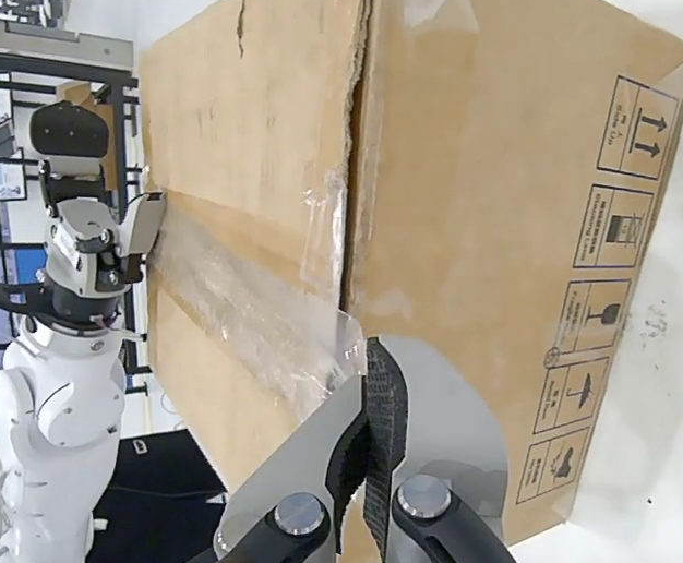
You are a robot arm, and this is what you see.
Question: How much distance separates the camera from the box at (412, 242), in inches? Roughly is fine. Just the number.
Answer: 7

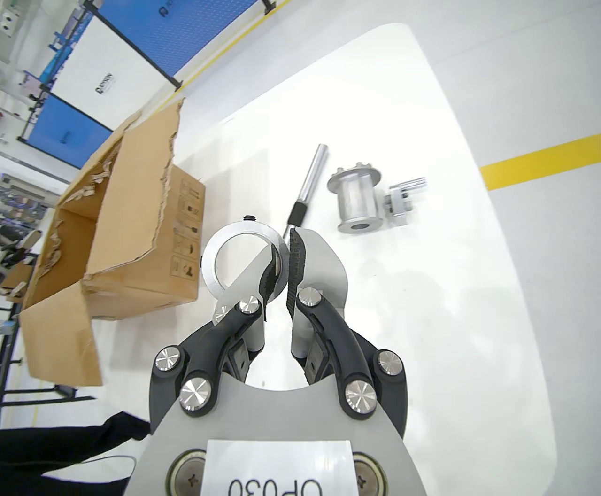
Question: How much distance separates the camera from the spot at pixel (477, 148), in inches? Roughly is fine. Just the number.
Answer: 31

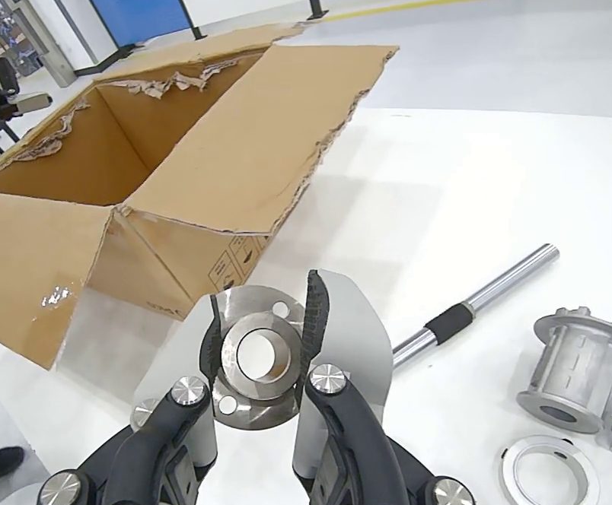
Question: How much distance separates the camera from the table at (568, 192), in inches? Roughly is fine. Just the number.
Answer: 14

